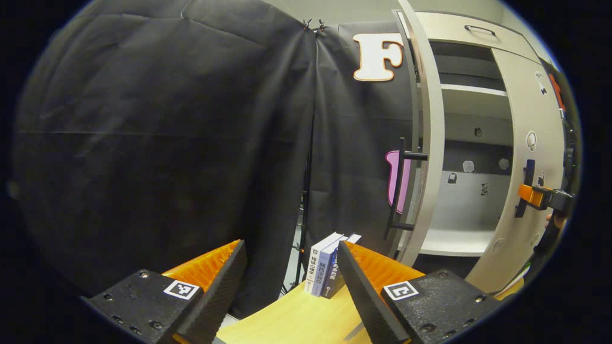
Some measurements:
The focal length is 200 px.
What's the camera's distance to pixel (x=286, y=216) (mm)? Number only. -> 760
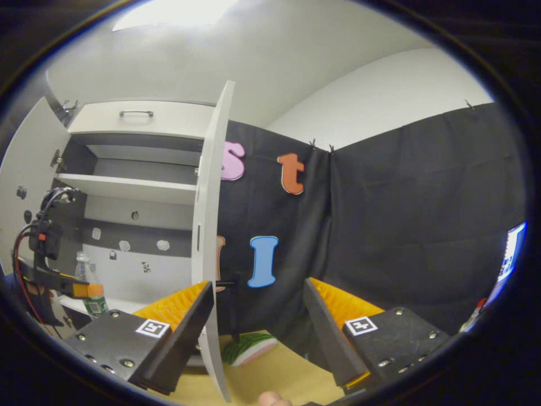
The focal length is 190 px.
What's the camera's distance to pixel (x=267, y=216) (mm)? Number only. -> 863
